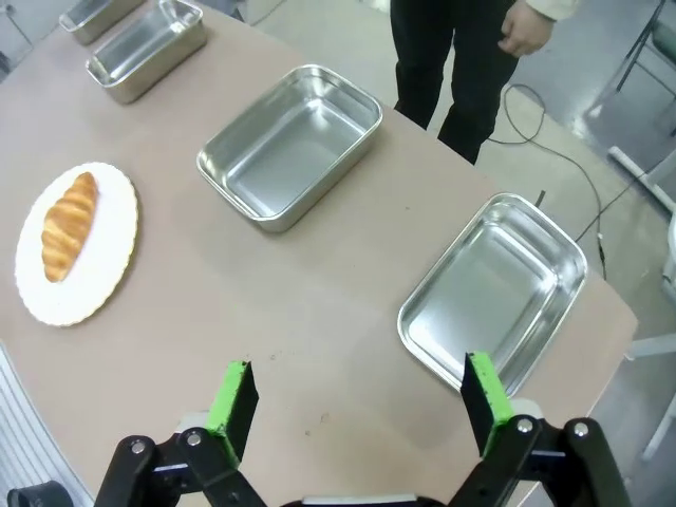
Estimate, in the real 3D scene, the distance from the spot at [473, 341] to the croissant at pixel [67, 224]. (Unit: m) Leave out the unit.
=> 0.484
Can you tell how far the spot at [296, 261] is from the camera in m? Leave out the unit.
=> 0.395
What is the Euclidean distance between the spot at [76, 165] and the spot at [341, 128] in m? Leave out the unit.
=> 0.391
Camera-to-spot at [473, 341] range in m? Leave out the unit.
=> 0.361
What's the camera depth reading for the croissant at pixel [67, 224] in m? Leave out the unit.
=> 0.383
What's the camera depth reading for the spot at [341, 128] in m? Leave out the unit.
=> 0.434
